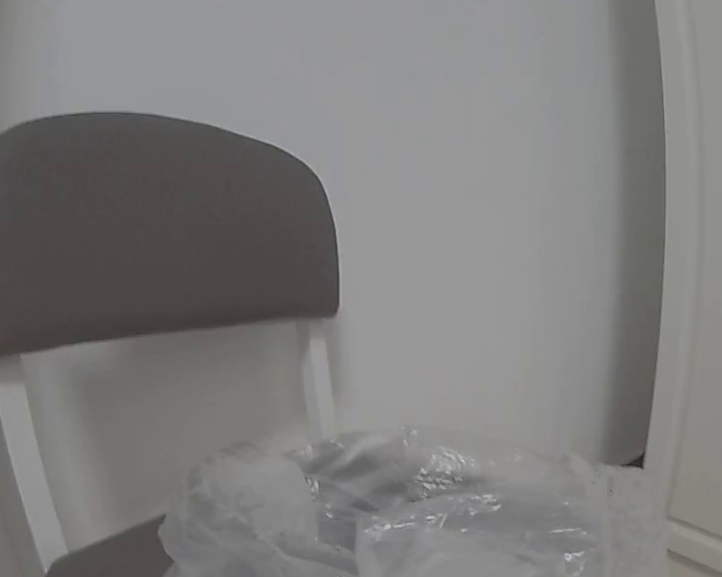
From the viewpoint of this photo, the spot at pixel [101, 20] is 0.510 meters away.
From the viewpoint of this photo, the spot at pixel [673, 382] is 0.753 meters away.
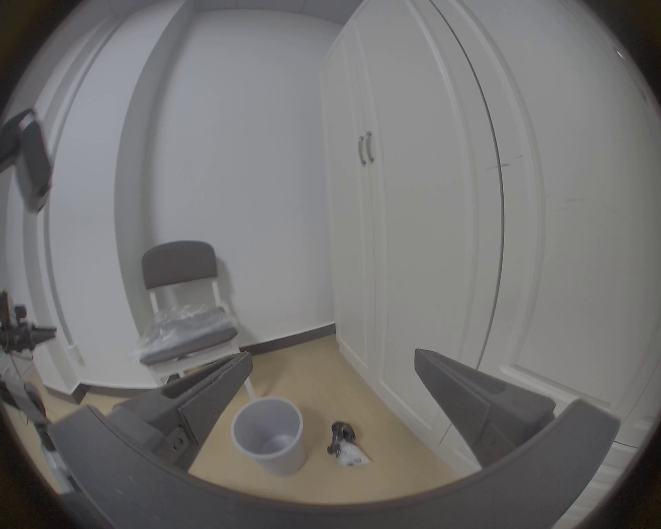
From the viewpoint of this photo, the spot at pixel [474, 343] is 0.300 meters away.
From the viewpoint of this photo, the spot at pixel [367, 235] is 0.631 meters away.
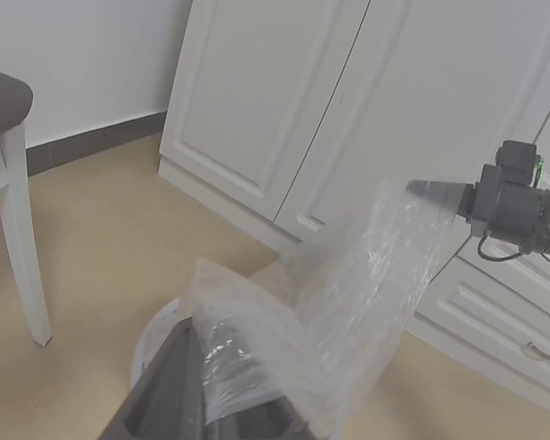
From the viewpoint of this photo, the spot at pixel [145, 161] is 0.925 meters away.
From the viewpoint of this photo, the spot at pixel [417, 145] is 0.571 meters away.
